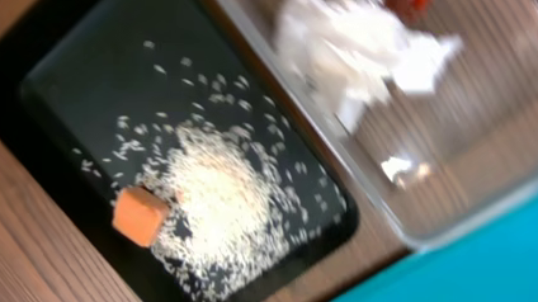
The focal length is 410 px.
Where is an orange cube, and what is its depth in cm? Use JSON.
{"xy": [141, 210], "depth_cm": 32.8}
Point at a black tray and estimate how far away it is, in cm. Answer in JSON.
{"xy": [67, 76], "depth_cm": 32.9}
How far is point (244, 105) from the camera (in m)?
0.323
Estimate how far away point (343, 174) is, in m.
0.331
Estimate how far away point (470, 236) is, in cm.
33.3
